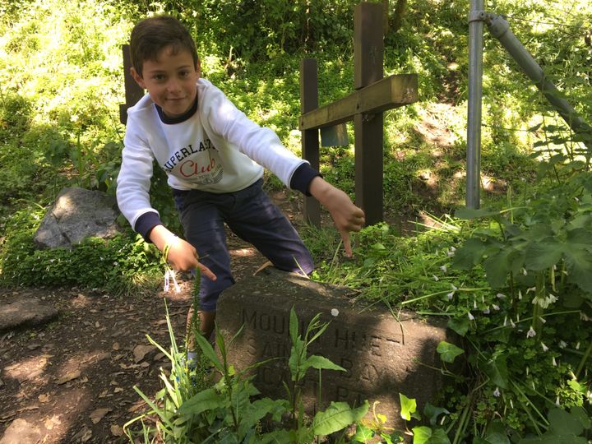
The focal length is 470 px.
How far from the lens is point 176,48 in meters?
2.02

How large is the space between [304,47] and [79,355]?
22.5ft

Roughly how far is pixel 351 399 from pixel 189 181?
4.28 feet

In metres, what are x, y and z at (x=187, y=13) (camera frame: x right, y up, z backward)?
(-1.89, 3.61, -8.18)

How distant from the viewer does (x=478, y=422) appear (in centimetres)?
152

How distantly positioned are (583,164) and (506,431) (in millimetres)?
1297

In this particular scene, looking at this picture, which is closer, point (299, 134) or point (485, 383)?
point (485, 383)

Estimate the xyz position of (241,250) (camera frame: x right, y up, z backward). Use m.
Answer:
(-0.49, -0.26, -4.26)

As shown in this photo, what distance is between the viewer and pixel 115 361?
2.68 metres

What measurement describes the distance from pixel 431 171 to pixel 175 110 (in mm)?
3955

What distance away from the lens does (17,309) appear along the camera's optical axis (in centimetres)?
314

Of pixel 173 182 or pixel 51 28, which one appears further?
pixel 51 28

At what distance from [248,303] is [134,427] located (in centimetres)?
80

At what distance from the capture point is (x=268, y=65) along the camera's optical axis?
7867 mm

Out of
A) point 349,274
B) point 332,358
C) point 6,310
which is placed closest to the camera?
point 332,358

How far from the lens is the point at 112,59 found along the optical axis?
7488 mm

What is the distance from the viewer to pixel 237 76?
7.83 metres

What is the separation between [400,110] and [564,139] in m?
4.69

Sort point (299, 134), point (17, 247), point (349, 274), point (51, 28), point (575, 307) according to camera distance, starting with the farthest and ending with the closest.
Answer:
point (51, 28)
point (299, 134)
point (17, 247)
point (349, 274)
point (575, 307)

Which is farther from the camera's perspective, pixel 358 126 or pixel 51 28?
pixel 51 28

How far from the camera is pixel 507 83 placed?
682cm

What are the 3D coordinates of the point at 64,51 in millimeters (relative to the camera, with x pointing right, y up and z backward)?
(-3767, 2777, -7684)

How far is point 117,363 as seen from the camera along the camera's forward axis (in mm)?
2650
